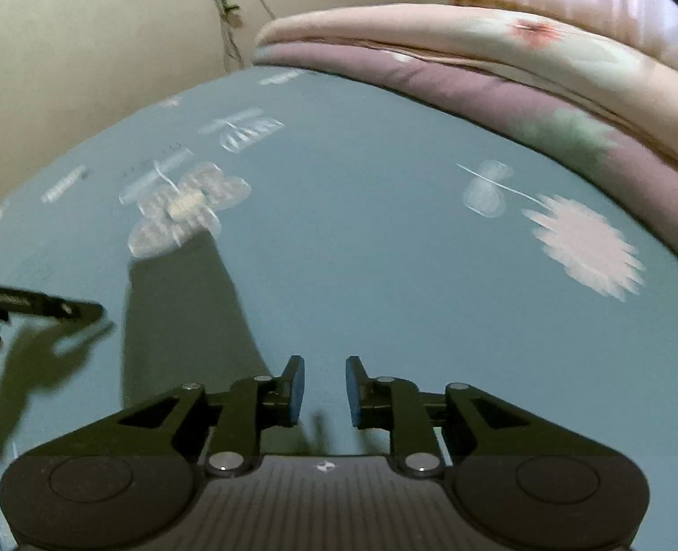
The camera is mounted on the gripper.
How far away from the viewer does pixel (319, 347) sit? Answer in millimeters. Leave out the unit.
=> 244
Order pixel (280, 523) and pixel (376, 190) by distance to the camera: which is closest?
=> pixel (280, 523)
How far is pixel (445, 162) from me, looking through this camera? Answer in millimeters. Leave out the unit.
=> 402
How far is pixel (160, 500) away from pixel (280, 523)? Answer in millimeters. Leave out the unit.
=> 21
